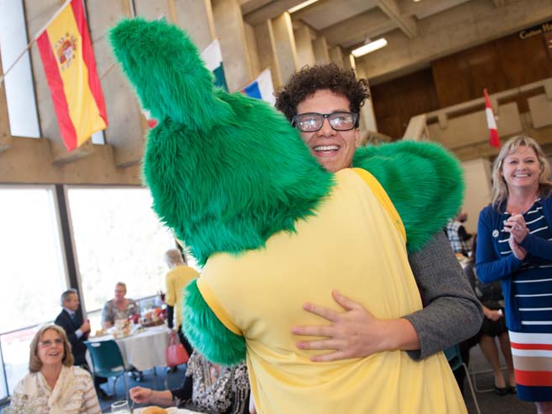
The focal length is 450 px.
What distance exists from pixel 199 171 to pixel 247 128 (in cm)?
11

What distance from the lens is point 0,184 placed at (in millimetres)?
6406

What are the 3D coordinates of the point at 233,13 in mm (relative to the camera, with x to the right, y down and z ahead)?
(-766, -3509, 8212)

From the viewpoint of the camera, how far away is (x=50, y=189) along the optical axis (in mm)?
7066

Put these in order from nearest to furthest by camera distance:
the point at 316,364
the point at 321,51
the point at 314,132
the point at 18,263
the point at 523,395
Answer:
the point at 316,364 → the point at 314,132 → the point at 523,395 → the point at 18,263 → the point at 321,51

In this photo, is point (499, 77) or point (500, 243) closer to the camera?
point (500, 243)

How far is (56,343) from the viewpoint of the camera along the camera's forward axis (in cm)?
325

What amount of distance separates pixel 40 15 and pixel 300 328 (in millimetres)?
8067

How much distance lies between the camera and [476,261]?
239 cm

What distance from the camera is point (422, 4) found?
423 inches

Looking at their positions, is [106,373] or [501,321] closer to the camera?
[501,321]

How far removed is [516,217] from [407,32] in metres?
11.1

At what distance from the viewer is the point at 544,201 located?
2.12 metres

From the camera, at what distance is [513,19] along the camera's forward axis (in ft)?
36.9

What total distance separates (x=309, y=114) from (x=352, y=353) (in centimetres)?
56

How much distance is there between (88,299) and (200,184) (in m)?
7.30

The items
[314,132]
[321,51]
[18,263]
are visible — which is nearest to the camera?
[314,132]

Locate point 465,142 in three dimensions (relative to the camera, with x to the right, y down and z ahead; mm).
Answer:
(4854, -1661, 11558)

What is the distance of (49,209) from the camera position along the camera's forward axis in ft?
23.3

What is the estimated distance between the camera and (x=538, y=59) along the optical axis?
1190 centimetres

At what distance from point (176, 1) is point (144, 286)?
5.27 m

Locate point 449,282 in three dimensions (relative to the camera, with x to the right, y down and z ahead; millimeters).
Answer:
(347, 152, 903)
